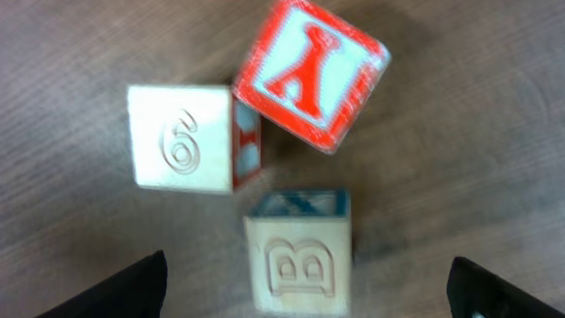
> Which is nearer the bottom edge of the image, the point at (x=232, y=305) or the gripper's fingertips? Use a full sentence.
The point at (x=232, y=305) is nearer the bottom of the image than the gripper's fingertips.
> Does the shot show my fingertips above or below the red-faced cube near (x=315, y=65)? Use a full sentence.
In the shot, the fingertips are below the red-faced cube near (x=315, y=65).
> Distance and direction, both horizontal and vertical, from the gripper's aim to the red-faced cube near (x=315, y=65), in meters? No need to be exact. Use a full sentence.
Aligning the claw with the red-faced cube near (x=315, y=65) in the gripper's own frame takes 0.00 m to the right and 0.06 m up.
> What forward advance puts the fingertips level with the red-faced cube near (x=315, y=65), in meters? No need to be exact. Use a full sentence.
The remaining forward travel before the fingers are even with the red-faced cube near (x=315, y=65) is 0.01 m.
